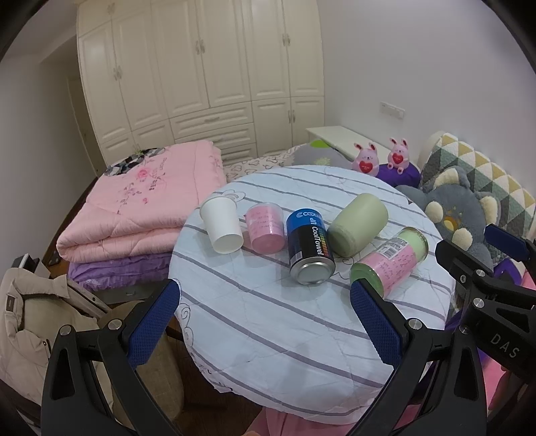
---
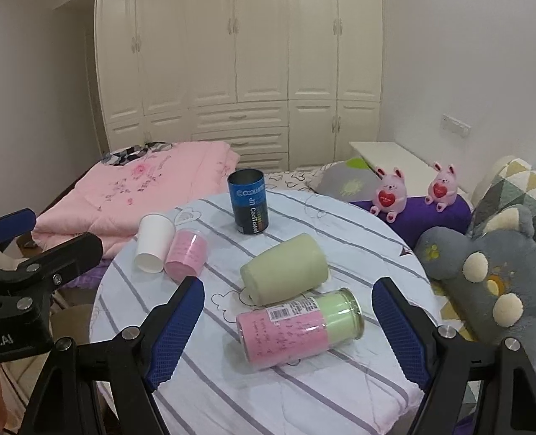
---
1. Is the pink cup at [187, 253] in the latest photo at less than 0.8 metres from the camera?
Yes.
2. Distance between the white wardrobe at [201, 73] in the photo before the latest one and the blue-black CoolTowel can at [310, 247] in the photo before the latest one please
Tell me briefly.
Just about 1.848 metres.
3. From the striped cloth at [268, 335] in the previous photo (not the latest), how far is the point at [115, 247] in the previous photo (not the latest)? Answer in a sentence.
That's roughly 0.828 metres.
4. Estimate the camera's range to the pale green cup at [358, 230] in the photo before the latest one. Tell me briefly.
0.293 metres or so.
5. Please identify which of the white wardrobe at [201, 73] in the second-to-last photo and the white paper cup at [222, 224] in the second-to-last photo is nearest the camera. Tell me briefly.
Going with the white paper cup.
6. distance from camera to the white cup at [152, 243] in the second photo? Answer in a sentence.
Its depth is about 0.388 metres.
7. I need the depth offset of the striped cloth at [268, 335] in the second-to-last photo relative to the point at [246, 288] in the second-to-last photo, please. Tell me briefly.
Something like -0.061 metres.
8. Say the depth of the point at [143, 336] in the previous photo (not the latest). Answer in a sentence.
The depth is 0.065 metres.
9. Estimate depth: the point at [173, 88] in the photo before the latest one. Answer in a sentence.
The camera is 1.415 metres from the point at [173, 88] in the photo before the latest one.
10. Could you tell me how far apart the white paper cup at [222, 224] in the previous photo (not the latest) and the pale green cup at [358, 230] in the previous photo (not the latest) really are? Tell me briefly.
Straight line: 0.214 metres.
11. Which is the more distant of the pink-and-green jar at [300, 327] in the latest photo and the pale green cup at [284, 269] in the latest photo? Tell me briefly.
Farther: the pale green cup
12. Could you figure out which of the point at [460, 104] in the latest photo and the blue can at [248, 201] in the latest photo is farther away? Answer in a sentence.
The more distant is the point at [460, 104] in the latest photo.
